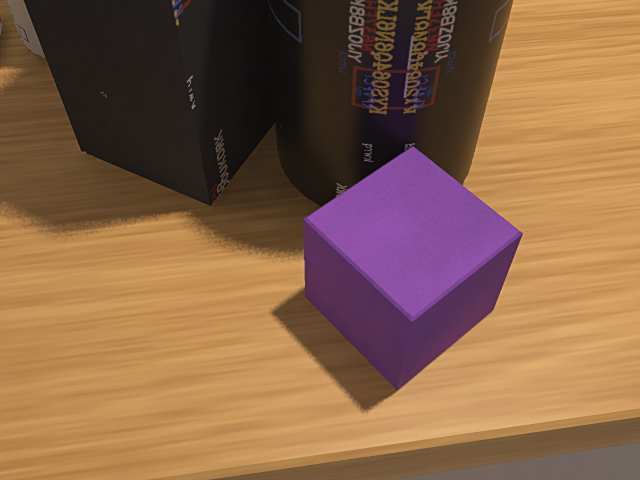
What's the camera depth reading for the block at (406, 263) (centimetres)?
20.3 centimeters

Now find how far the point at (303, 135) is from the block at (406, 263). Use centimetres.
6.4 centimeters

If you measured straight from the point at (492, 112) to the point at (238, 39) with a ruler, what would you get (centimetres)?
11.6 centimeters

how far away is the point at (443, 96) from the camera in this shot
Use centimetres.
21.7 centimeters

